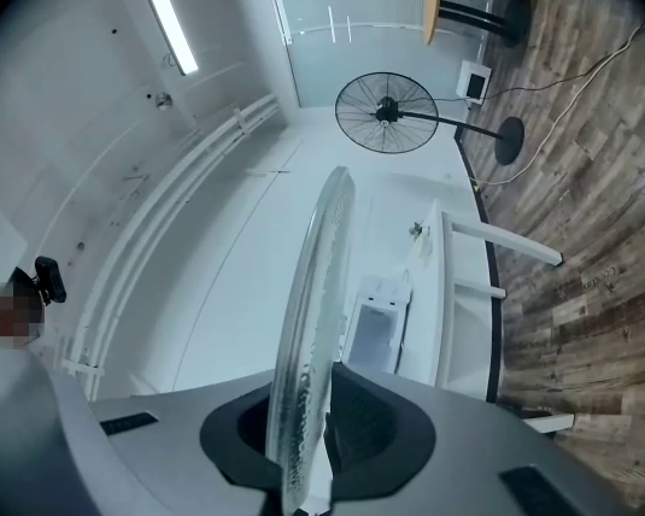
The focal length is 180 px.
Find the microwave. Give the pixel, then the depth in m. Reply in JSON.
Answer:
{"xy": [371, 323], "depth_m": 0.826}

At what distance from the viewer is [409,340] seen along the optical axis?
2.170 ft

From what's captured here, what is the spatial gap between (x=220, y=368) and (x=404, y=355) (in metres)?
1.147

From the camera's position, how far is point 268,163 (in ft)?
6.874

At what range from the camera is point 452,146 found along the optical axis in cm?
191.1

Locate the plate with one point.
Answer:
[314,338]

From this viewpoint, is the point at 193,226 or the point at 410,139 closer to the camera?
the point at 410,139

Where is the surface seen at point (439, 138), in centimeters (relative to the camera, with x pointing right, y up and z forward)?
(157.6, 167.7, 202.0)

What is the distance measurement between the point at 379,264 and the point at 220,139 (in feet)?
6.825

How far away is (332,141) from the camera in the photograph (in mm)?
2176

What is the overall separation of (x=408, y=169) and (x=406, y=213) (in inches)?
25.95

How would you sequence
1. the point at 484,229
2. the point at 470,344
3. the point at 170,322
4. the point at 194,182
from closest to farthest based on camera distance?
the point at 484,229, the point at 470,344, the point at 170,322, the point at 194,182

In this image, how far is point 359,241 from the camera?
1.296 metres

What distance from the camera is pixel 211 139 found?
156.7cm

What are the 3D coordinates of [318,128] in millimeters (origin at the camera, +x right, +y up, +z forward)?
(-64, 1954, 2466)

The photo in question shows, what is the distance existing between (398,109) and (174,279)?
236.6 cm

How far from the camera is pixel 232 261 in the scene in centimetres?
142.1

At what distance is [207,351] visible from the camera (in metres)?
1.074

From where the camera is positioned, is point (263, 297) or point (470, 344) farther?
point (263, 297)
